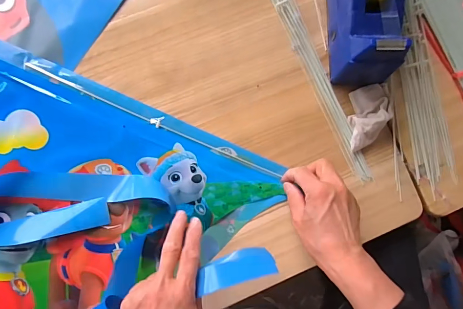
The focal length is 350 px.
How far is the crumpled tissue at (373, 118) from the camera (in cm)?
44.4
